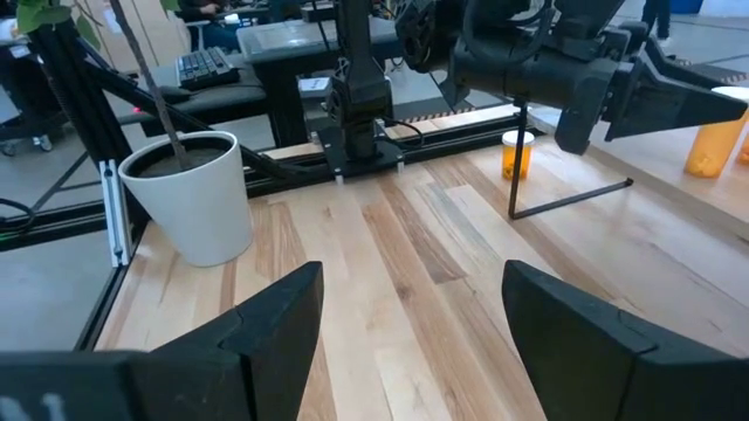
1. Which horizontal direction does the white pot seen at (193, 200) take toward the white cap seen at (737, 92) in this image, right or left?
right
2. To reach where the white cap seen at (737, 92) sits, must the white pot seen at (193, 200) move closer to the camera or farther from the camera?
closer
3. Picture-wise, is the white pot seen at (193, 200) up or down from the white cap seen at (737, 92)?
down
